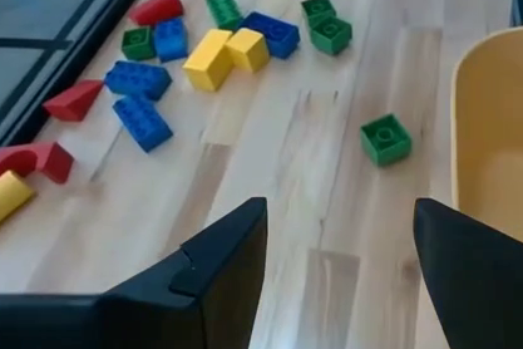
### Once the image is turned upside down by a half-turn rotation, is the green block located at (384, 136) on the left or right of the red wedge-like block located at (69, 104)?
left

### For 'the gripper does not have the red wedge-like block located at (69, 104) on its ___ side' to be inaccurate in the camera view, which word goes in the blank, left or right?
left

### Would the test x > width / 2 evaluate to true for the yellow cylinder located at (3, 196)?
no

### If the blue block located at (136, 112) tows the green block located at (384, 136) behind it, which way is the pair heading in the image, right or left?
left

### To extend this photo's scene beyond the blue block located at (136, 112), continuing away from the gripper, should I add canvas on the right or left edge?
left

